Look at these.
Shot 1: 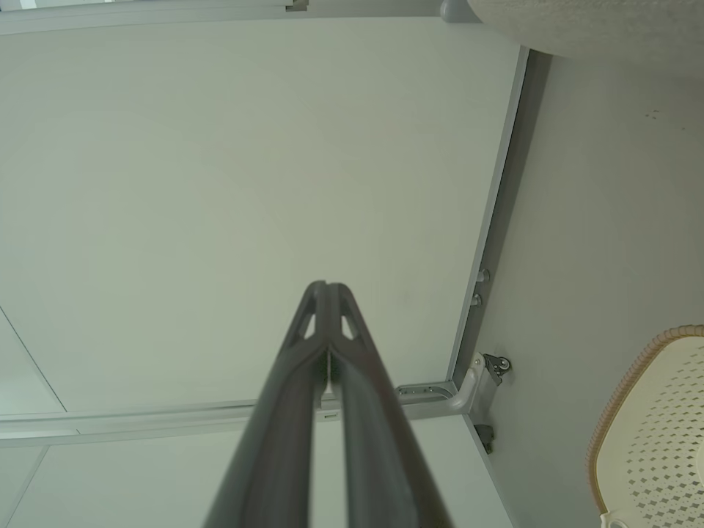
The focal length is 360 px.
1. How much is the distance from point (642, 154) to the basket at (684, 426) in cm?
approximately 35.9 cm
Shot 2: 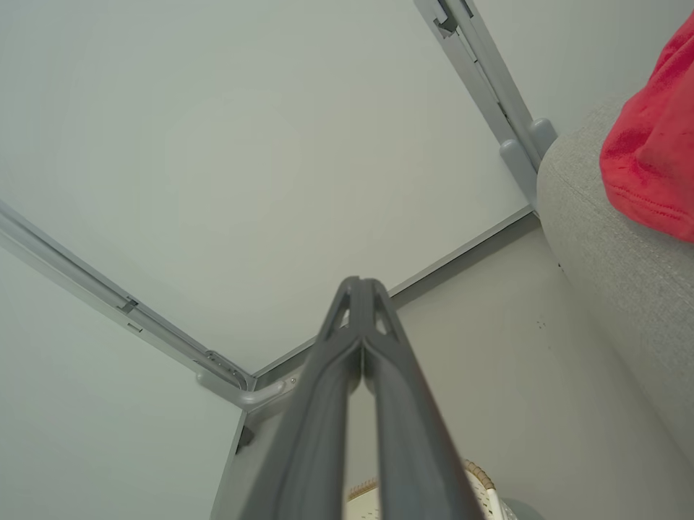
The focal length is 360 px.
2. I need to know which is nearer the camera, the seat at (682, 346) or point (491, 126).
the seat at (682, 346)
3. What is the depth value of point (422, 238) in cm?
approximately 81.5 cm
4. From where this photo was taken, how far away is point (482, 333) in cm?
approximately 70.9 cm
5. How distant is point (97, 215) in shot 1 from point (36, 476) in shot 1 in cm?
approximately 65.0 cm
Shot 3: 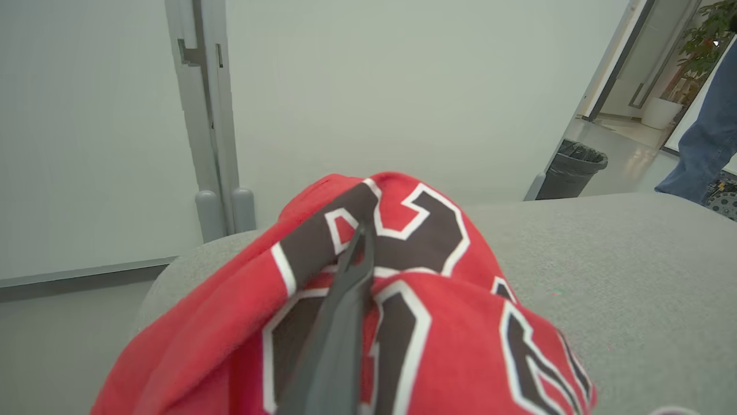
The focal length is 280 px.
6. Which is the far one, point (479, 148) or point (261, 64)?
point (479, 148)
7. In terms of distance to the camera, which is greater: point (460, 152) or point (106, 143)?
point (460, 152)
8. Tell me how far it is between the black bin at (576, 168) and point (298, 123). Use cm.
approximately 90.7 cm
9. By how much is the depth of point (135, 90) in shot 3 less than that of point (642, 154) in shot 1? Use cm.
11.5 cm
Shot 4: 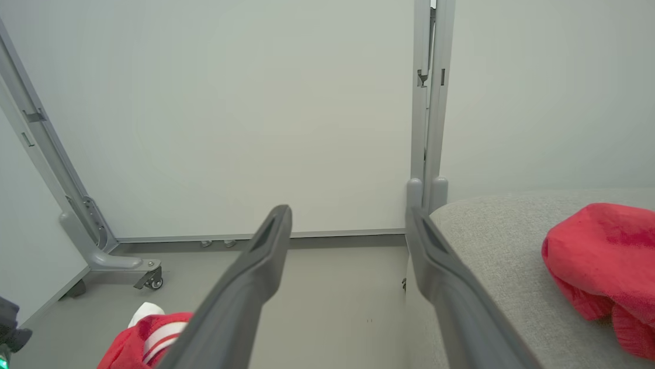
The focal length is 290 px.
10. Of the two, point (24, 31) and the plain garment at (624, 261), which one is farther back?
point (24, 31)
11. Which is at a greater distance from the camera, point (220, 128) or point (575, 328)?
point (220, 128)
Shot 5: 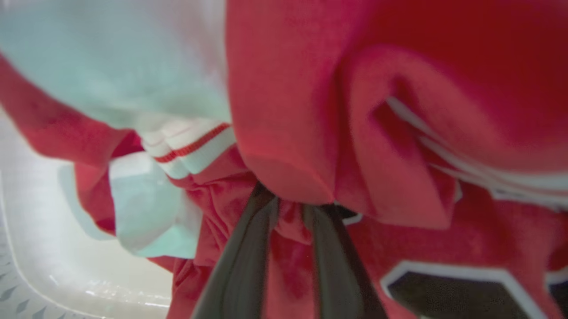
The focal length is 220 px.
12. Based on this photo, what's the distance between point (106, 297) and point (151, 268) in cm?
approximately 2.9 cm
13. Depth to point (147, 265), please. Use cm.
approximately 12.7 cm
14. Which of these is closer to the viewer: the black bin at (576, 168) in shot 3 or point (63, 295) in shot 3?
point (63, 295) in shot 3
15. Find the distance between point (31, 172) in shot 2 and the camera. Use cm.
approximately 75.2 cm
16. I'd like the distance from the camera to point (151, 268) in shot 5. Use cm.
approximately 12.8 cm
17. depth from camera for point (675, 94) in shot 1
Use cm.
approximately 47.9 cm
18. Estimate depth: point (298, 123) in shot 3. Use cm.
approximately 54.6 cm
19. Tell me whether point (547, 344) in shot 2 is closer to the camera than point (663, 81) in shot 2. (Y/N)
N
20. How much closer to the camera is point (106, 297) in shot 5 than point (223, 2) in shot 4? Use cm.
47.2 cm
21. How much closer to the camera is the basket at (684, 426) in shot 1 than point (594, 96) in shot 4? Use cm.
15.6 cm
